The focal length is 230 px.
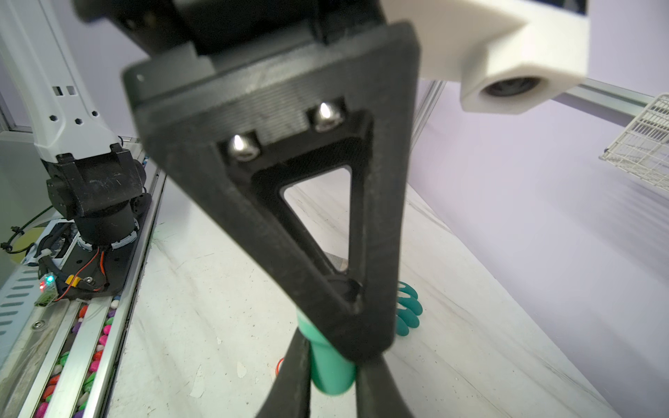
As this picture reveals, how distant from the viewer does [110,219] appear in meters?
0.328

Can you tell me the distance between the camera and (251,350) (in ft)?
1.014

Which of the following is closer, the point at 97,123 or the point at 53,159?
the point at 53,159

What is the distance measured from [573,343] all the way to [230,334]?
2.071 ft

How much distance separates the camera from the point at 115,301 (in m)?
0.312

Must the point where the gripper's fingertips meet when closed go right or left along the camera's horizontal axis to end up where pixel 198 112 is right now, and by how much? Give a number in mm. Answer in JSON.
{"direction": "left", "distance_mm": 27}

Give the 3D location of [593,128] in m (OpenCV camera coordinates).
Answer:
(0.488, -0.130, 0.432)

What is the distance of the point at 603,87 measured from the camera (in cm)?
41.1

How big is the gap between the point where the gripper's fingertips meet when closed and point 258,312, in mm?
293

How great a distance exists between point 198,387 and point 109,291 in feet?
0.562

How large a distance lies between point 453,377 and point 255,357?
0.299m

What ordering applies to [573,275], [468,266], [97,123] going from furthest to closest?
[468,266] > [573,275] > [97,123]

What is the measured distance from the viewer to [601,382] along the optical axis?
0.423m

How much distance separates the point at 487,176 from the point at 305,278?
27.14 inches

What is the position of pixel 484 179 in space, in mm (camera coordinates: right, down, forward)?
(404, -58, 614)

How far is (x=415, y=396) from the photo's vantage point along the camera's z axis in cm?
32.4

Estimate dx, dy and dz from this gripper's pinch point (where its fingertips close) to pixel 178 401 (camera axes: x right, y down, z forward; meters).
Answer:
(-0.166, 0.150, 0.159)

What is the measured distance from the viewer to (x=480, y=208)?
24.47 inches

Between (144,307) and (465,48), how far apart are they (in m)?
0.414

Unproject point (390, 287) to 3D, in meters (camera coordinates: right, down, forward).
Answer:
(0.016, 0.021, 0.062)

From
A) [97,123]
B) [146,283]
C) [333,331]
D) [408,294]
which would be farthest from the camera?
[408,294]

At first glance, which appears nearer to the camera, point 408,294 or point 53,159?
point 53,159

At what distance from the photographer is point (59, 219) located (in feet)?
1.209

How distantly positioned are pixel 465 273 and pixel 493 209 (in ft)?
0.572

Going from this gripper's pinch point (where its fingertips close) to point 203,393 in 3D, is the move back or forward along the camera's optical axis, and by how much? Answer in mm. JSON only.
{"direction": "forward", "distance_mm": 170}

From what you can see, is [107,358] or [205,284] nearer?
[107,358]

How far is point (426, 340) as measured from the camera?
1.285 ft
